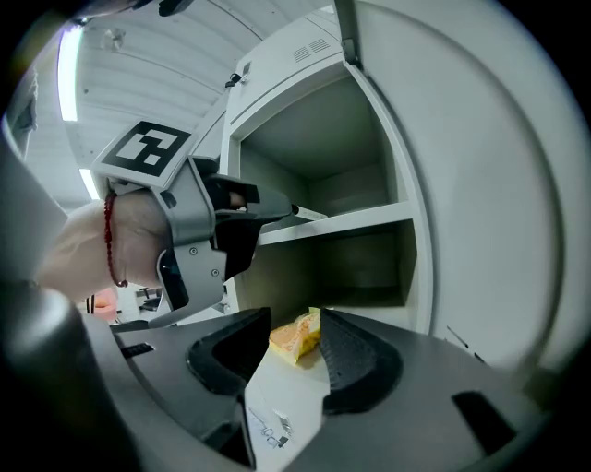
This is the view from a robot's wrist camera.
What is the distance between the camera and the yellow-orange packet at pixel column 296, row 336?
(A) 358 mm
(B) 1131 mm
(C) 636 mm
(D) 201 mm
D
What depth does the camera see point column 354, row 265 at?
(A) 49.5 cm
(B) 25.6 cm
A
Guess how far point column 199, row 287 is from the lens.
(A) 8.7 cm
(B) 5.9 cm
A
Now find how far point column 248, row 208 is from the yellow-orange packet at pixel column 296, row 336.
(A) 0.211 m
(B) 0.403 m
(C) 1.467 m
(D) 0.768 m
A
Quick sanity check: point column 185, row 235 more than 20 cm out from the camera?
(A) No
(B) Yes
A
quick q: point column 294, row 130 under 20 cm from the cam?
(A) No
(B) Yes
A
